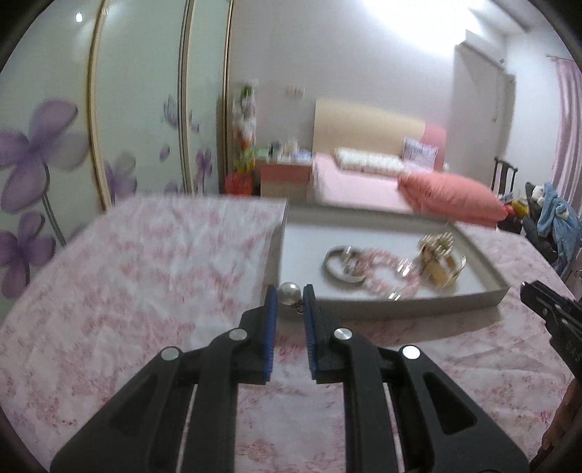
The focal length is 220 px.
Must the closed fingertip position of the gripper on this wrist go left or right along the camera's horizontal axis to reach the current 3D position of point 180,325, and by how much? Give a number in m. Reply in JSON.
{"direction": "left", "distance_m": 0.106}

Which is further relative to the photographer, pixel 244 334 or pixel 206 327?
pixel 206 327

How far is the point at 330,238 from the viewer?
0.333 metres

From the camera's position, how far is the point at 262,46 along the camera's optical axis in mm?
1561

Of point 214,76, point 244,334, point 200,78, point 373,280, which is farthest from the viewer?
point 214,76

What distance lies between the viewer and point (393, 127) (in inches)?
73.19

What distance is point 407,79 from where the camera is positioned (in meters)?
1.622

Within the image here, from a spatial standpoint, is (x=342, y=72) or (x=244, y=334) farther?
(x=342, y=72)

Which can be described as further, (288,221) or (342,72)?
(342,72)

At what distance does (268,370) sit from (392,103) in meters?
2.448

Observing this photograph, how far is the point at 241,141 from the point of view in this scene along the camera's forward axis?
1.910m

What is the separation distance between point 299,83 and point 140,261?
2154 mm

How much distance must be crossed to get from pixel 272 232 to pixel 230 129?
1.939 m

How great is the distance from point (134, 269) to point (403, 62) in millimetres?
2611

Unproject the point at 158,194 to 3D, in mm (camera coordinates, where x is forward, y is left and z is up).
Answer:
(1115, 764, 250)

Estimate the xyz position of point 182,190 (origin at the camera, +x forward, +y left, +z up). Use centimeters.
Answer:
(140.9, 75.6, 33.0)

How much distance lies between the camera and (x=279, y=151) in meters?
1.947

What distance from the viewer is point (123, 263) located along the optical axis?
24.9cm

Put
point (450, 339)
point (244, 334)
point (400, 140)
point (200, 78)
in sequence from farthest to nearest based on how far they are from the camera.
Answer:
point (400, 140), point (200, 78), point (450, 339), point (244, 334)

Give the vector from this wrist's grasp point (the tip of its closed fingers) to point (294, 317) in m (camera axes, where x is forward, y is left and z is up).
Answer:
(0.077, -0.004, -0.042)

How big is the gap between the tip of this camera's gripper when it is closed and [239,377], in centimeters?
7.2

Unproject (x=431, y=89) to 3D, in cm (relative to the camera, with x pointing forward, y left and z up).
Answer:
(163.3, -150.5, 157.5)

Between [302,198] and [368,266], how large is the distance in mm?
1791

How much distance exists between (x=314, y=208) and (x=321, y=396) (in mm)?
281

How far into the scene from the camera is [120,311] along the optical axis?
184 mm

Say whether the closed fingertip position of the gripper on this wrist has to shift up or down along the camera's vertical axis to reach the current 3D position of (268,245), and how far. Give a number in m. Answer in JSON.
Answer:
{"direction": "up", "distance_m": 0.024}

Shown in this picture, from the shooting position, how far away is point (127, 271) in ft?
0.780
